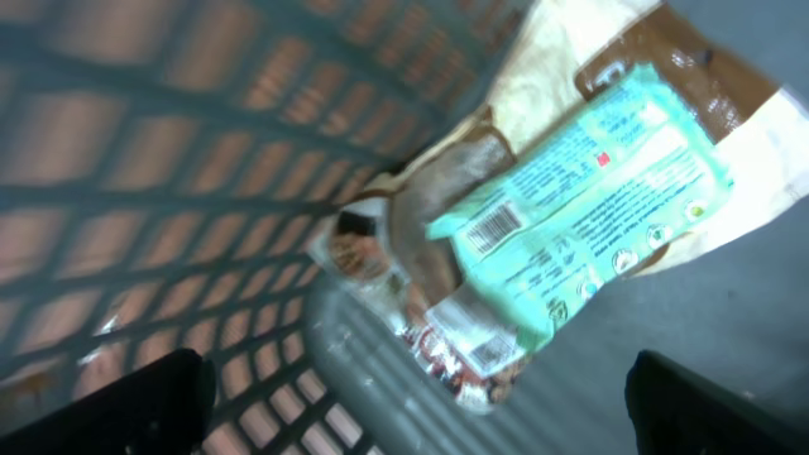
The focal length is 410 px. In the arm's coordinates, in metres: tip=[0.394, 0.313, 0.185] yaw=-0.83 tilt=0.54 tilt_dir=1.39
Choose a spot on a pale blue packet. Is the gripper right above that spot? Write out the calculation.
Pale blue packet: pixel (616, 185)
Spot straight below the gripper: (484, 288)
Gap right in the picture ≈ 0.059 m
Gap up in the picture ≈ 0.051 m
Picture right, in the arm's axes = (cos(yaw), sin(yaw)) = (cos(-0.83), sin(-0.83)) = (0.675, -0.738)
Picture up, in the arm's axes = (-sin(yaw), cos(yaw)) = (0.738, 0.675)
Move = gap right · picture right + gap up · picture up = 0.059 · (0.675, -0.738) + 0.051 · (0.738, 0.675) = (0.077, -0.009) m
Target = tip + move = (0.394, 0.313) + (0.077, -0.009) = (0.471, 0.304) m
Length of the move = √(0.077² + (-0.009)²) = 0.078 m
Lined up (within 0.02 m)? 0.078 ≥ 0.02, so no
